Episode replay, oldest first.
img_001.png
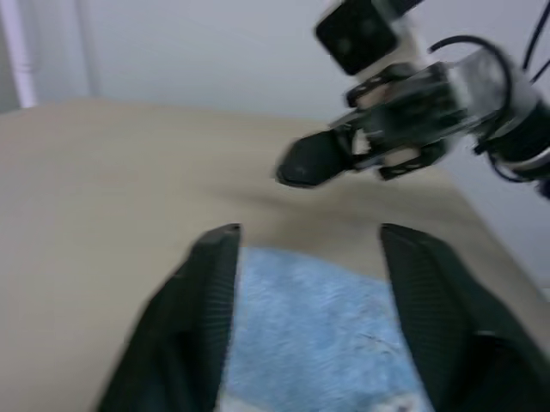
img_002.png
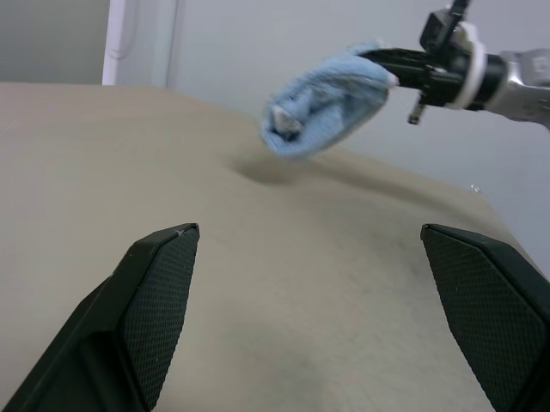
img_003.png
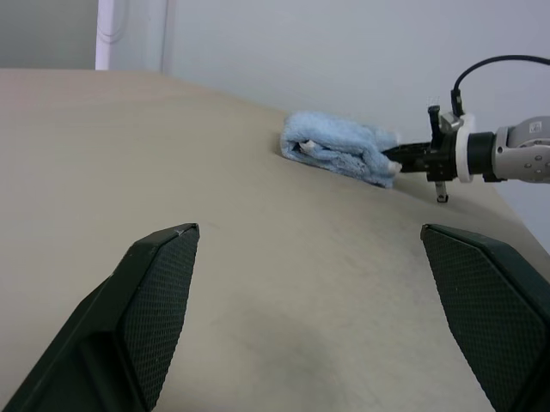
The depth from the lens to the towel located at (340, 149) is 42 centimetres.
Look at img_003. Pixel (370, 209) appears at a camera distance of 33 centimetres.
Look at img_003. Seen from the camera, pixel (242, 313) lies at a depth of 17 centimetres.
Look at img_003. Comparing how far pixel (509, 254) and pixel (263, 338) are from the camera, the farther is pixel (263, 338).
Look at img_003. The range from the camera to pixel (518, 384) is 6 centimetres.
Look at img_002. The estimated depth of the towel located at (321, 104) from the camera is 34 centimetres.
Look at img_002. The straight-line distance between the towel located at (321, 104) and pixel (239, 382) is 27 centimetres.
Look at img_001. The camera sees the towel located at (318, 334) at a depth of 20 centimetres.
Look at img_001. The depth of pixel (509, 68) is 25 centimetres.
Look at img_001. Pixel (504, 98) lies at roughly 26 centimetres from the camera.
